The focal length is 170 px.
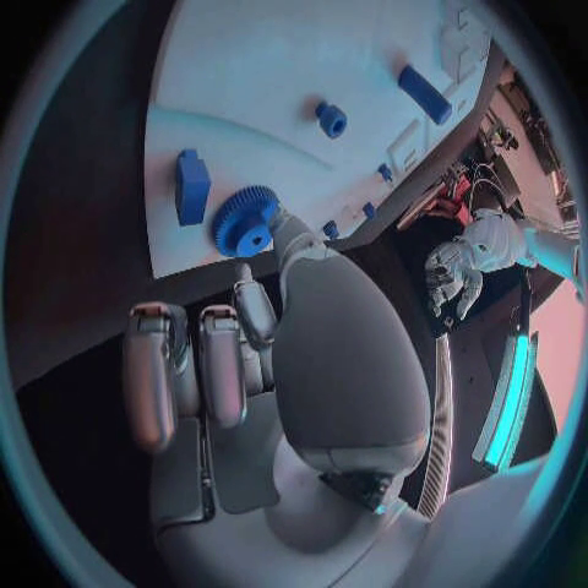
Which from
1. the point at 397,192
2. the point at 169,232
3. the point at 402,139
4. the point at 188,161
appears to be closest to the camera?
the point at 188,161

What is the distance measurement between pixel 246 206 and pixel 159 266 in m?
0.085

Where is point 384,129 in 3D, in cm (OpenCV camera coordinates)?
(8.9, -12.5, 11.1)

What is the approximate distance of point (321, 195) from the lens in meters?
0.169

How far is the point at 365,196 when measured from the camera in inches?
9.41

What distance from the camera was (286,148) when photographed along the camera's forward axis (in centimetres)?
9.4

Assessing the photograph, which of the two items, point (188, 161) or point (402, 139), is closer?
point (188, 161)

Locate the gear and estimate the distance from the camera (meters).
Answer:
(245, 219), 0.115 meters

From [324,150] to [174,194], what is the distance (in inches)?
4.01

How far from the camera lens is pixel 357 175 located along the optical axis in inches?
6.77

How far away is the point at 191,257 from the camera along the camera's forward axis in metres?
0.132

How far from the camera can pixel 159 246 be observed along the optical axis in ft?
0.322

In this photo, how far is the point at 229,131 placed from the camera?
0.066 metres

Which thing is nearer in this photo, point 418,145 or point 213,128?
point 213,128

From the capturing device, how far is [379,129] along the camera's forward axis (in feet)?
0.354

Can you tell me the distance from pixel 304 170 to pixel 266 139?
0.164 ft

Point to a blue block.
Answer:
(192,185)

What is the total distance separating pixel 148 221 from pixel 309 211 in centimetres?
16.1

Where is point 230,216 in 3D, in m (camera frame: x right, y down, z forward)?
(-0.041, -0.044, 0.107)
